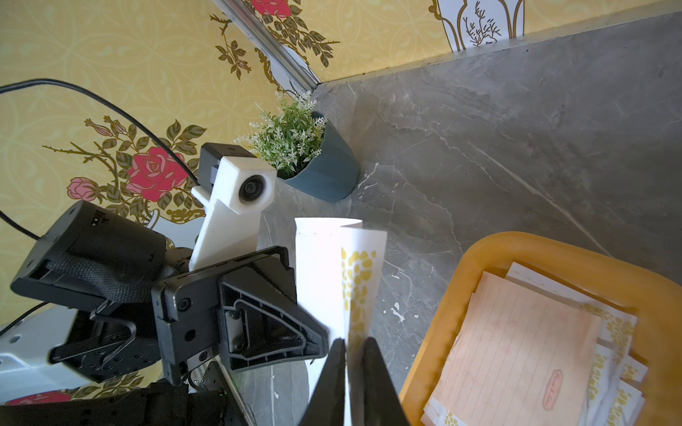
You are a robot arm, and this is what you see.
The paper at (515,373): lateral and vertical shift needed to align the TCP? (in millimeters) right: 149 millimeters, then down: 129 millimeters
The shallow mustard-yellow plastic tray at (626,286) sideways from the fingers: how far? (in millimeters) right: 223 millimeters
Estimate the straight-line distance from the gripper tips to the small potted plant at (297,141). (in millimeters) 327 millimeters
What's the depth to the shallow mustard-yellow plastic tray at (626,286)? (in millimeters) 193 millimeters
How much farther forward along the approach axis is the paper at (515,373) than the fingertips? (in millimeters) 73 millimeters
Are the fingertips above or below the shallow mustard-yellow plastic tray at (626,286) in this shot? below
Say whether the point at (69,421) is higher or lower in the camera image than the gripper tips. lower
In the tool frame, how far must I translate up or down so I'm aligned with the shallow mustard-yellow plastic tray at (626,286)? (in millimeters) down: 47 millimeters
